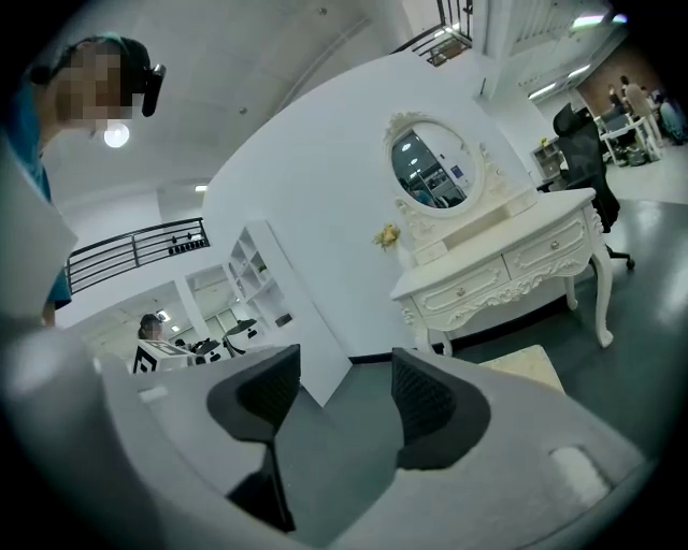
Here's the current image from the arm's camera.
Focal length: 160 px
- The spot at (326, 319) and the spot at (219, 316): distance (meters)? Number only.
= 4.87
- what depth is the spot at (330, 159) at
Give it in meters. Number only.
= 1.09
- Give me the range from the camera to the spot at (337, 385). Give it in meters. Number only.
= 1.52
- From the camera's viewpoint, is the spot at (467, 251) closer in than the spot at (318, 179)?
= yes
- 0.9m — is the spot at (326, 319) closer than that to the camera?
= no
